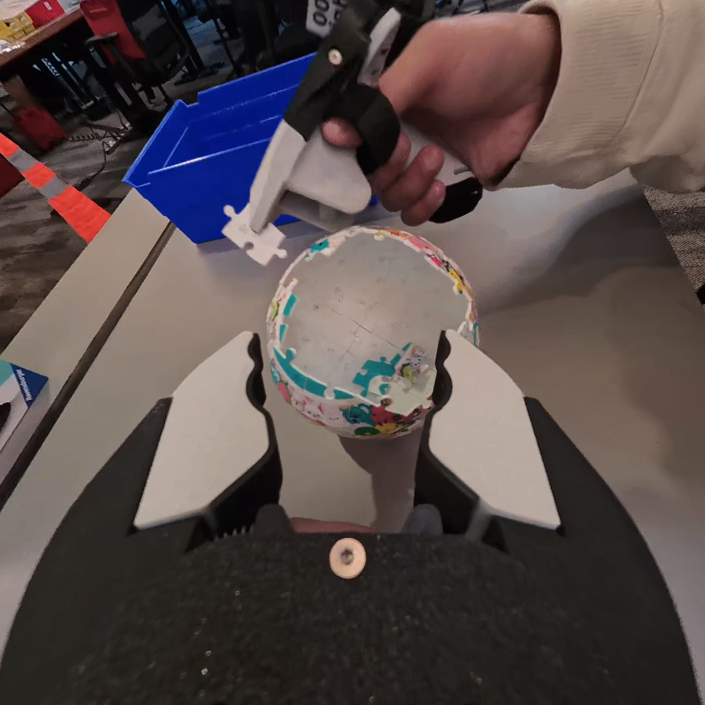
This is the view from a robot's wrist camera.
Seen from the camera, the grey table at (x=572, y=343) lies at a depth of 8.9 inches.
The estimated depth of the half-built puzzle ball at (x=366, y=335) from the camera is 5.7 inches.
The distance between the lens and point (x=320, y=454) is 9.1 inches.
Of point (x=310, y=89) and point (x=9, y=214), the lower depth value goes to point (x=310, y=89).
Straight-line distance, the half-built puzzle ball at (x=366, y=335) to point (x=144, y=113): 144.8 inches.
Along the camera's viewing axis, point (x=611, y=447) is 7.4 inches out.
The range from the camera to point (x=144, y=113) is 101.5 inches.
